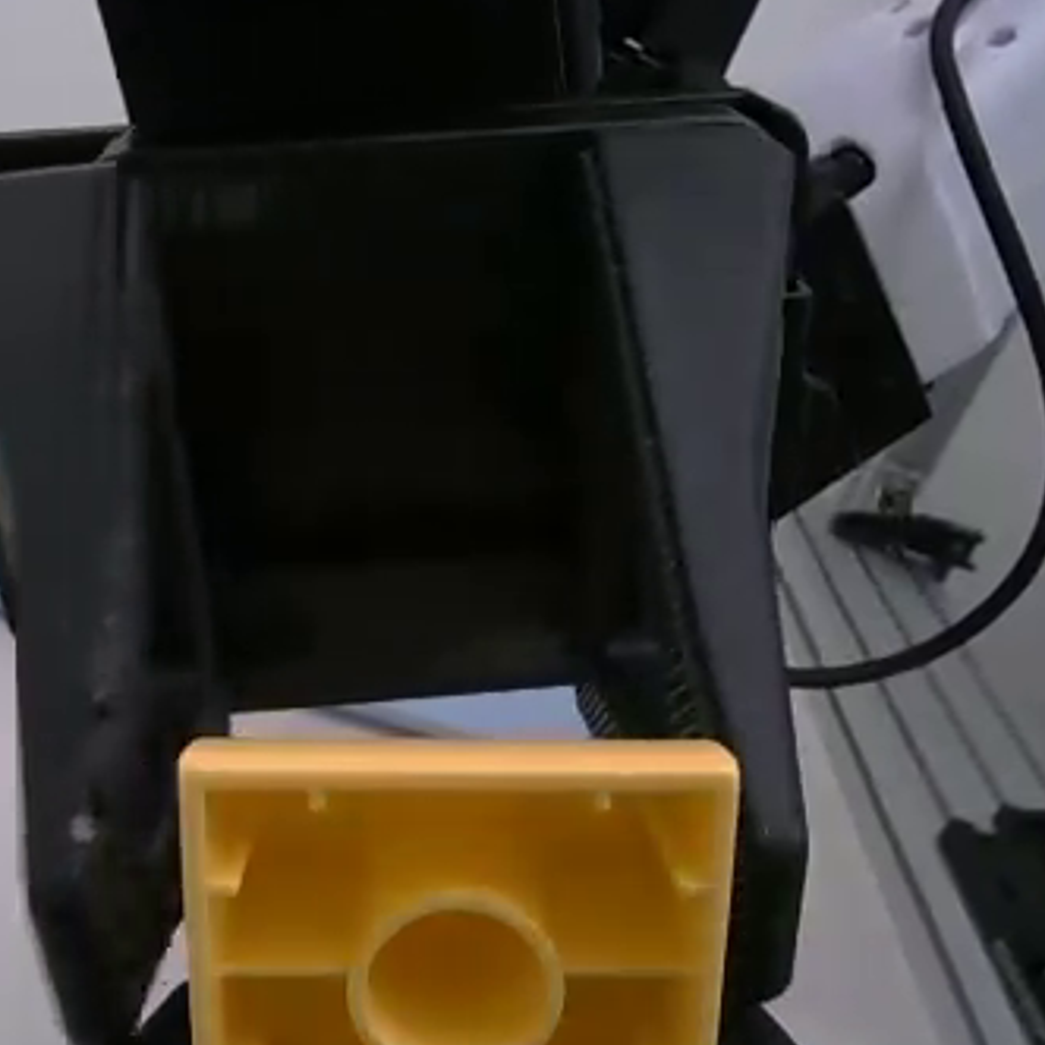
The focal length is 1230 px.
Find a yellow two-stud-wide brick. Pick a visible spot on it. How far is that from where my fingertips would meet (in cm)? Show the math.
Where the fingertips would meet: at (451, 1039), depth ≈ 9.5 cm
Yellow two-stud-wide brick: at (457, 945), depth ≈ 7.6 cm
Forward = object depth - fingertip depth = 7.6 - 9.5 = -1.9 cm
Right of the fingertips ≈ 0.0 cm
Down from the fingertips ≈ -1.3 cm
Total distance = √(forward² + right² + down²) = √((-1.9)² + 0.0² + (-1.3)²) = 2.3 cm
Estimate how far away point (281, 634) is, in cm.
15.1
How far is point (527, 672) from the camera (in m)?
0.155
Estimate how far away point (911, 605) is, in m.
0.838
